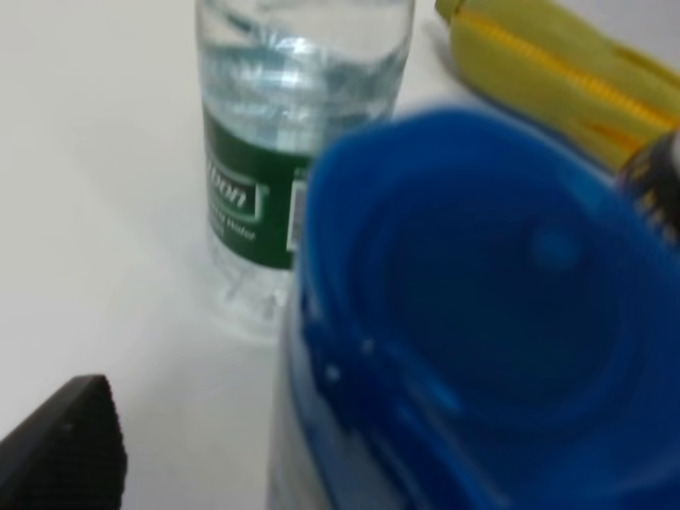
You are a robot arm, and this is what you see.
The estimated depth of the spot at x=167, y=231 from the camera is 24.0 cm.
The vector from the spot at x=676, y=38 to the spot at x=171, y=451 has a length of 29.0 cm.
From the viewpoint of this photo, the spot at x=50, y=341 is 21.6 cm away.
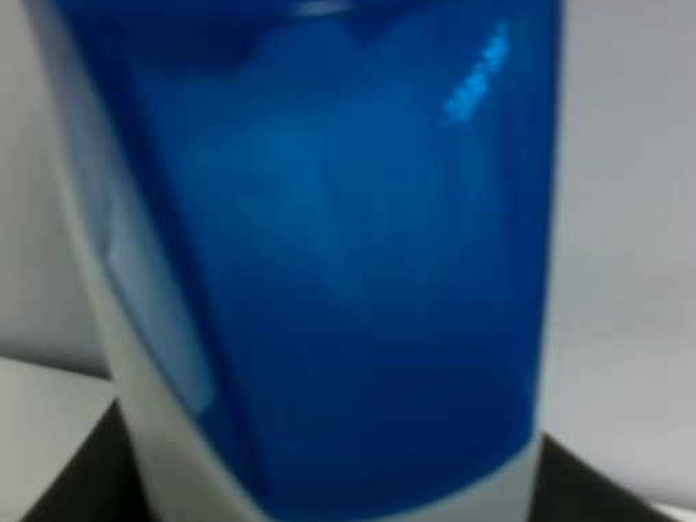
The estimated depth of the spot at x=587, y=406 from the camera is 19.8 cm.
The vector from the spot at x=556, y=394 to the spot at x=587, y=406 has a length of 0.8 cm.
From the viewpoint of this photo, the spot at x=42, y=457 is 20.5 cm away.
